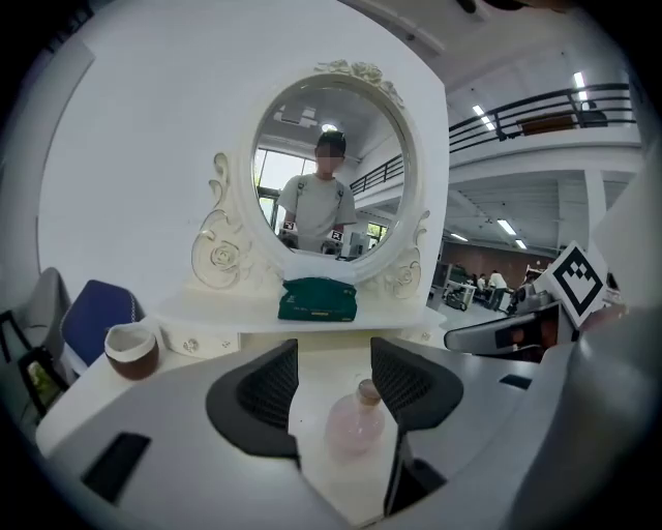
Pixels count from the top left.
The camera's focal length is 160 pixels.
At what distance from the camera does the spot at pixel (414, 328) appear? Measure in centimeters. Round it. 37 centimeters
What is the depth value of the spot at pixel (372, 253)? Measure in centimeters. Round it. 43 centimeters
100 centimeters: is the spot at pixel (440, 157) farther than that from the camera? no
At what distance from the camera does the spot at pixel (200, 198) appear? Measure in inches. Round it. 11 inches
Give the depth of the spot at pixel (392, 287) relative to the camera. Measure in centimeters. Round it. 46 centimeters
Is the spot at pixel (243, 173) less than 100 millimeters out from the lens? no
